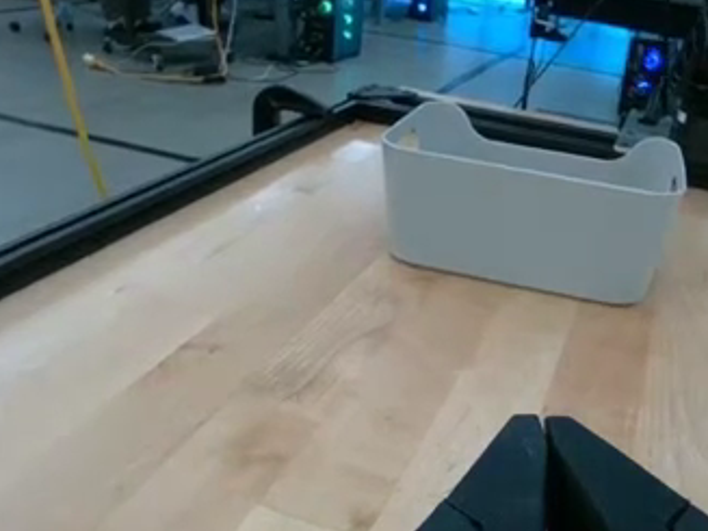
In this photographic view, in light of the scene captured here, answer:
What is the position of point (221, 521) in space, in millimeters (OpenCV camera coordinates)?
(-51, 102, 284)

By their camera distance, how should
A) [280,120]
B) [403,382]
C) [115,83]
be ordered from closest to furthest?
[403,382] → [280,120] → [115,83]

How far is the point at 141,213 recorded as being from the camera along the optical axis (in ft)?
1.718

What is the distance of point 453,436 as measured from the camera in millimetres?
327

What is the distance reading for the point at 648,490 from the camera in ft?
0.236

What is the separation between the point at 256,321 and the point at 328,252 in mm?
100

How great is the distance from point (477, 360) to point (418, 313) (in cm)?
5.6

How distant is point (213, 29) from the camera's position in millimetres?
4356

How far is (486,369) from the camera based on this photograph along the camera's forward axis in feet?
1.235

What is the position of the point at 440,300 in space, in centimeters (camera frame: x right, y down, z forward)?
(5.6, 2.2, 44.4)

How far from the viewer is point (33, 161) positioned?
2.998m

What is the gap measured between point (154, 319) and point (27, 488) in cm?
13.0

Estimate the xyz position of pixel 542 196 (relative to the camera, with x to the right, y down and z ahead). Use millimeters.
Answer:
(115, -42, 418)

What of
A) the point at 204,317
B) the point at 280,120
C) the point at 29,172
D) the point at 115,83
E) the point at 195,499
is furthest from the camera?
the point at 115,83

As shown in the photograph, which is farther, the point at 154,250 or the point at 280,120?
the point at 280,120

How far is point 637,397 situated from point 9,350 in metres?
0.327

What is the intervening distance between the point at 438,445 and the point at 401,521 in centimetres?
4.9

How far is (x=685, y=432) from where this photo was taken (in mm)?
329

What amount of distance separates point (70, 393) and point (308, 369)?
112 millimetres

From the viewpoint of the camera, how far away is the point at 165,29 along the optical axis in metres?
4.366

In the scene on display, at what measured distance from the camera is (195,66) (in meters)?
4.280

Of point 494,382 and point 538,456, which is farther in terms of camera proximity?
point 494,382

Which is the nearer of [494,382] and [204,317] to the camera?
[494,382]
